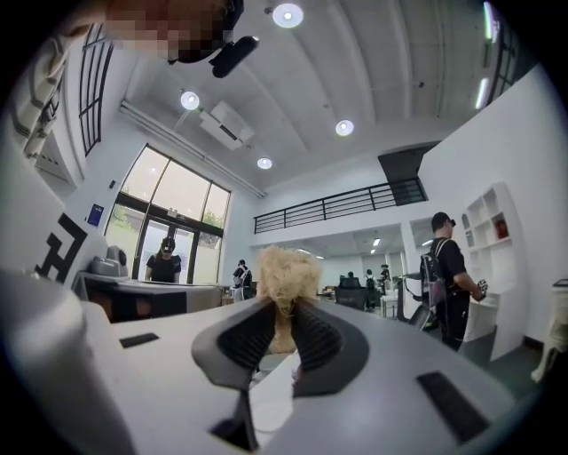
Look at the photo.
Are the camera and the surface at x=235, y=195 more than 10 meters apart? Yes or no?
no
Distance of the surface at x=169, y=229 from the lens? Roughly is fine. Answer in a sentence.
Its depth is about 3.1 meters.
How far from the camera would you say the surface at x=169, y=170 is? Roughly is fine. Tell me briefly.
Approximately 3.1 meters.
Which has the lower depth value, the surface at x=354, y=223 or the surface at x=262, y=232? Answer in a sentence.
The surface at x=354, y=223 is nearer the lens.
how far away is the surface at x=193, y=131 from the camera in this shot
Roughly is fine. Answer in a sentence.
I'd estimate 3.3 meters.
Give me the depth of the surface at x=164, y=225. Roughly is fine. Tell me briefly.
2.9 meters from the camera.
What's the as-the-crow-flies distance from the surface at x=262, y=232 to the surface at x=164, y=225? Roughly is fine. Tell me briefly.
Around 3.2 meters, point to point.
